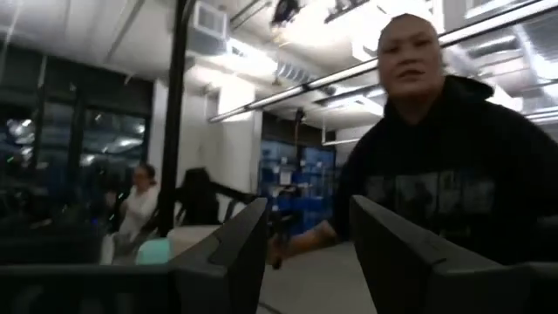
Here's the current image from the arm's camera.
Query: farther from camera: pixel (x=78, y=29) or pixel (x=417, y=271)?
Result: pixel (x=78, y=29)
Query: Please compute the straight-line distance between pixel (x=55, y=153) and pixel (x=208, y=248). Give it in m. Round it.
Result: roughly 5.1 m
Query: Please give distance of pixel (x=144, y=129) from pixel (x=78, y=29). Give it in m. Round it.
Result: roughly 1.7 m
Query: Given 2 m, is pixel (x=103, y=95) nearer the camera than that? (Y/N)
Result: N
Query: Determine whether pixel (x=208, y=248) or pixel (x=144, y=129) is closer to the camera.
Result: pixel (x=208, y=248)
